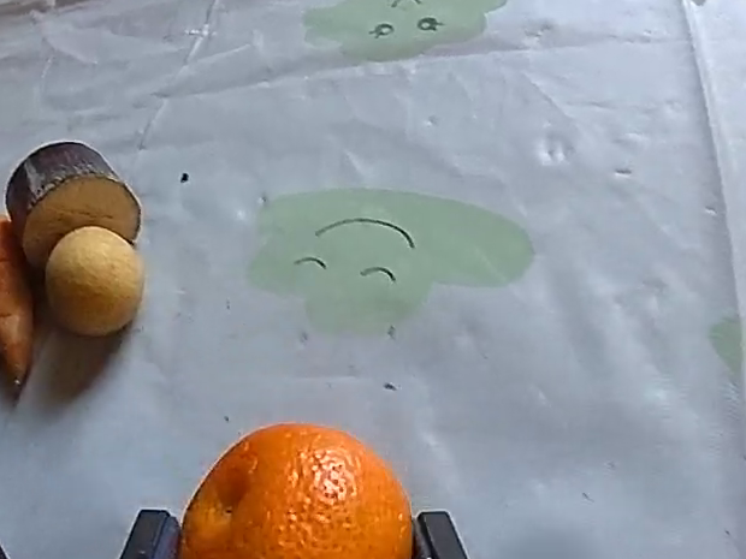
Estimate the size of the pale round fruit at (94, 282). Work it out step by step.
True size ~ 2.6 cm
Edge pixels: (94, 227), (94, 336)
Size in pixels = 336 - 227 = 109 px
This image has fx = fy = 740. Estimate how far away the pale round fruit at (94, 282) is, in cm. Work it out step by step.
Distance = focal length * true size / size in pixels = 740 * 2.6 / 109 = 17.7 cm
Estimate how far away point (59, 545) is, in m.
0.153
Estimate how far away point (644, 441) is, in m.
0.127
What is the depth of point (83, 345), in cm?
18.6
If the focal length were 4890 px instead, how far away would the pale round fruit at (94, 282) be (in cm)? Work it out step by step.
Distance = focal length * true size / size in pixels = 4890 * 2.6 / 109 = 116.6 cm
